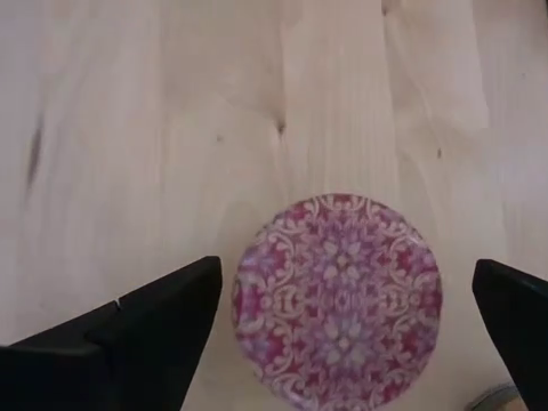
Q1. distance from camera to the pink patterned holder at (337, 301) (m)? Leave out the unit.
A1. 0.113

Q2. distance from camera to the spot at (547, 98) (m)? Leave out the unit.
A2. 0.182

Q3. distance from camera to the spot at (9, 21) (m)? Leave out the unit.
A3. 0.157

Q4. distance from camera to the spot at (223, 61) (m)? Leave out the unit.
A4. 0.164

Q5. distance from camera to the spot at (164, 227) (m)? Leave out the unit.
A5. 0.150

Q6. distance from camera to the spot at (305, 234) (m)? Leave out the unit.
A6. 0.117

